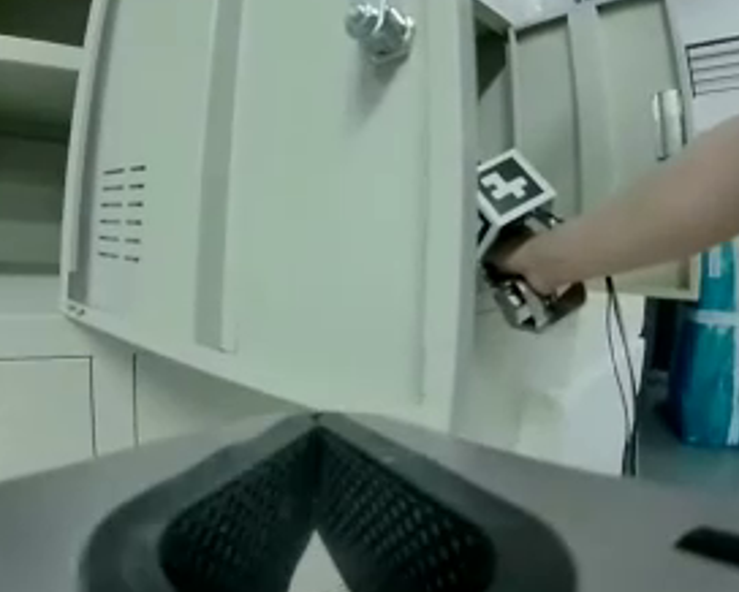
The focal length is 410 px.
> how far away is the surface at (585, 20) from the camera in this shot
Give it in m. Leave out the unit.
0.485
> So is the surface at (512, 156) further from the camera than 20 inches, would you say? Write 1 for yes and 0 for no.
0
